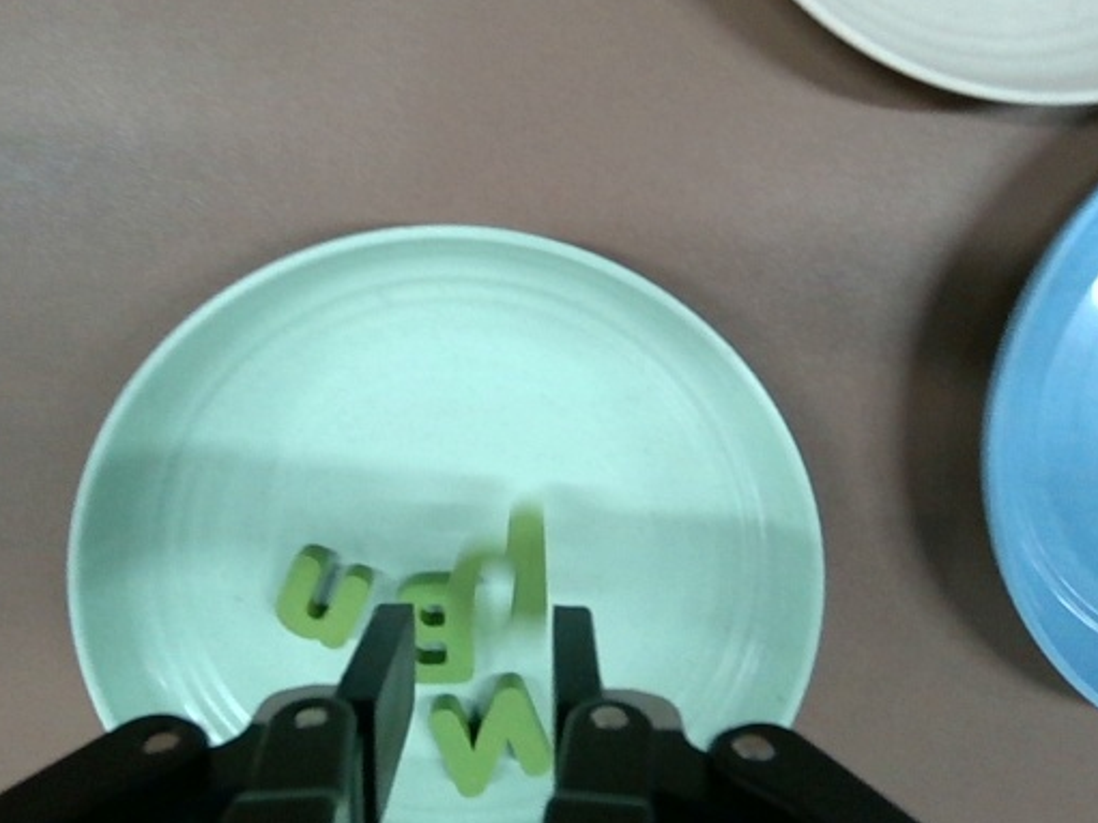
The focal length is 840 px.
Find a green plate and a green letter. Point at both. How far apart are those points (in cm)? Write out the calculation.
Green plate: at (443, 379), depth ≈ 22.9 cm
Green letter: at (490, 740), depth ≈ 24.1 cm
Difference in the image plane ≈ 10.6 cm
Depth difference = 24.1 − 22.9 = 1.2 cm
Distance = √(difference in the image plane² + depth difference²) = √(10.6² + 1.2²) = 10.7 cm
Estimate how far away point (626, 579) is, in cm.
24.0
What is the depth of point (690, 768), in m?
0.114
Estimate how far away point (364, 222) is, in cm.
22.6
